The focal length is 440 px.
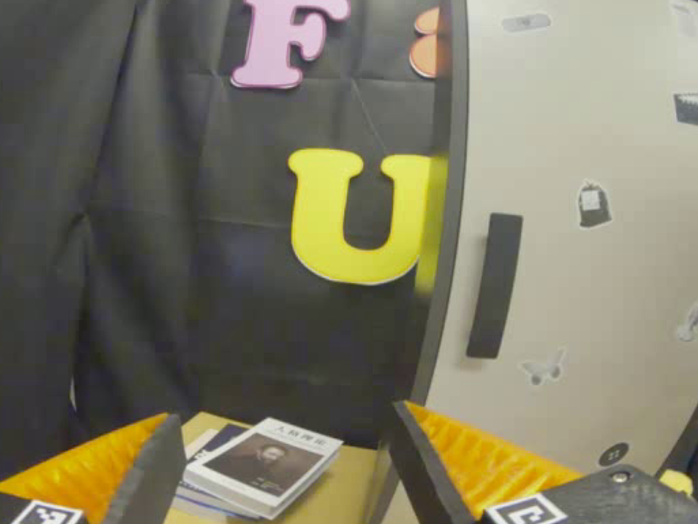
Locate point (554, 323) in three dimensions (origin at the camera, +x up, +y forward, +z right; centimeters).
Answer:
(-7.9, 42.6, 22.1)

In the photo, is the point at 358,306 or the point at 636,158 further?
the point at 358,306

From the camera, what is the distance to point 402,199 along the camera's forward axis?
954 mm

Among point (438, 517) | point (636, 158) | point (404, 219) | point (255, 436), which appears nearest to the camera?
point (438, 517)

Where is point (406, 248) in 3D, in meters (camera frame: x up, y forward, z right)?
(0.032, 0.948, 0.126)

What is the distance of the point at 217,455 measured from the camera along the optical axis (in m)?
0.69

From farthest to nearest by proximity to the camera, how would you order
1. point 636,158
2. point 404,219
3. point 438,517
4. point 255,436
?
point 404,219 > point 255,436 > point 636,158 > point 438,517

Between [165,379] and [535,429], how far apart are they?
92.1cm

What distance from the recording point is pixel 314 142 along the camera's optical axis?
992mm

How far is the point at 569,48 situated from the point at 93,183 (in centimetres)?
111.8

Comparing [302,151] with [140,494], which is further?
[302,151]

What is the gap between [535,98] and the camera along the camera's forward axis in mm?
402

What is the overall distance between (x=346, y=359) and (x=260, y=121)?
0.69 meters

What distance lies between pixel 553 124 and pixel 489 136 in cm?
7.6

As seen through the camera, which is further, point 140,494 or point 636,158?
point 636,158

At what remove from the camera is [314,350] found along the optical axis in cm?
100.2

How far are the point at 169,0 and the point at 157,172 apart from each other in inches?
24.70

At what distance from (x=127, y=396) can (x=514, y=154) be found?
112.6 centimetres

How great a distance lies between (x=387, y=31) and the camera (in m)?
0.99

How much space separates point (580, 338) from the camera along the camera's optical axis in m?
0.43

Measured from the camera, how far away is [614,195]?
0.40m

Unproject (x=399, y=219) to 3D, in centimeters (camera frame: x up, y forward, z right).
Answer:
(10.4, 95.5, 11.3)

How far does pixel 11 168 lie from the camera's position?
74.1 centimetres
